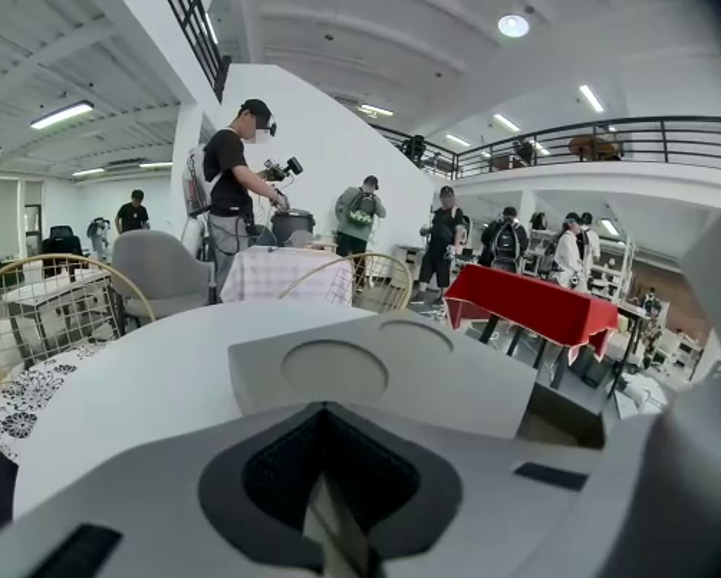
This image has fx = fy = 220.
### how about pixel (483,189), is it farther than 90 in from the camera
Yes.

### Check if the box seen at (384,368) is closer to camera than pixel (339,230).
Yes.

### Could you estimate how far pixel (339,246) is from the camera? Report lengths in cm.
315.9 cm.

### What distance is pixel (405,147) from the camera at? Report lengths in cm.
539.2 cm.

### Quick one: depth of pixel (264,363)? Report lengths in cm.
14.3 cm.

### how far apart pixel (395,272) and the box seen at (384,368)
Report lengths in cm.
384.6 cm.

